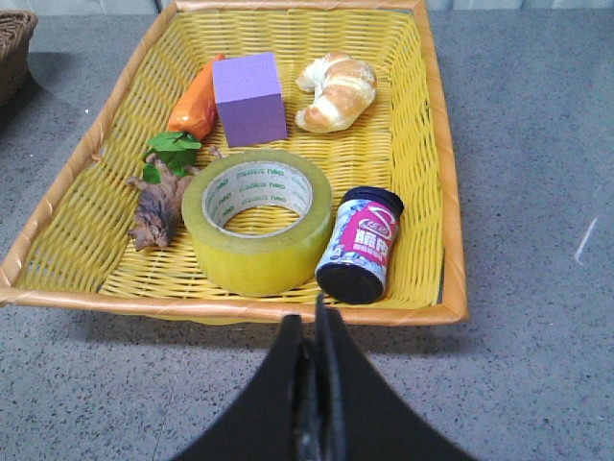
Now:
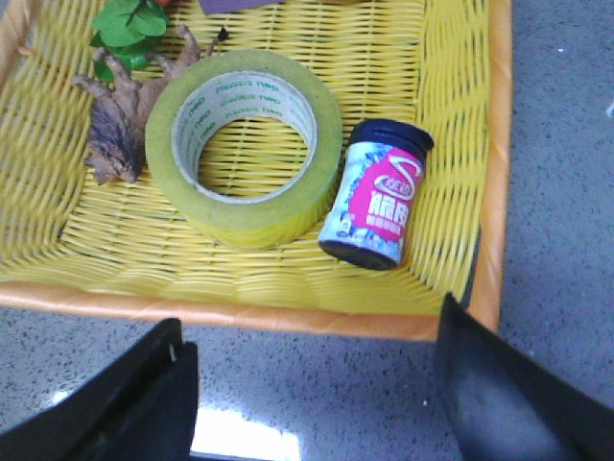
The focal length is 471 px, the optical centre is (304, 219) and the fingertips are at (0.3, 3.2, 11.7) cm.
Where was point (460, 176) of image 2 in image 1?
[426, 222]
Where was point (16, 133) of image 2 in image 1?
[80, 207]
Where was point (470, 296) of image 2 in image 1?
[442, 296]
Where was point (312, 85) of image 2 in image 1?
[308, 167]
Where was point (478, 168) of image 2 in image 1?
[437, 212]
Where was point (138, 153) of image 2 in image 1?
[172, 223]
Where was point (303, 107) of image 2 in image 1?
[302, 182]
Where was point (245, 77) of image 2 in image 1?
[259, 165]
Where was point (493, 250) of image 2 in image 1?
[456, 259]
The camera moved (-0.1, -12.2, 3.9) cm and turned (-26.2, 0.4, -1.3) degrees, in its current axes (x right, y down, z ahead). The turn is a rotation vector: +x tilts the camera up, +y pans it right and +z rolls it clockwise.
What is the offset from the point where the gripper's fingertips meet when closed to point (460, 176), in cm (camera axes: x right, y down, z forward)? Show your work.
Match in image 1: (426, 222)
Lens distortion: small
With the camera's turn undone = (426, 222) rotated by (26.2, -0.4, 1.3) degrees = (438, -6)
Parallax in y = -6 - 176 = -182 px
Pixels from centre = -6 - 219 = -225 px
Depth = (focal length × move down - pixels from centre × move ahead) / parallax = (471 × (-12.2) - (-225) × 3.9) / (-182) = (-5746.2 - (-877.5)) / (-182) = -4868.7 / (-182) = 26.8 cm
Right of the camera = (x - centre x) × depth / focal length = (460 - 304) × 26.8 / 471 = 8.9 cm
Down from the camera = (y - centre y) × depth / focal length = (176 - 219) × 26.8 / 471 = -2.4 cm
From the fingertips = (right, down, depth) - fingertips = (8.9, -2.4, 26.8) - (0.3, 3.2, 11.7) = (8.6, -5.6, 15.1) cm
Would the fingertips close on that exact spot? no
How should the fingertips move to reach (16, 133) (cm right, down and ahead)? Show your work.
Match in image 1: (80, 207)
Lens distortion: small
With the camera's turn undone = (80, 207) rotated by (26.2, -0.4, 1.3) degrees = (49, -35)
Parallax in y = -35 - 133 = -168 px
Pixels from centre = -35 - 219 = -254 px
Depth = (focal length × move down - pixels from centre × move ahead) / parallax = (471 × (-12.2) - (-254) × 3.9) / (-168) = (-5746.2 - (-990.6)) / (-168) = -4755.6 / (-168) = 28.3 cm
Right of the camera ≈ -17.1 cm
Down from the camera ≈ -5.1 cm
From the fingertips = (right, down, depth) - fingertips = (-17.1, -5.1, 28.3) - (0.3, 3.2, 11.7) = (-17.4, -8.3, 16.6) cm
Would the fingertips close on that exact spot? no
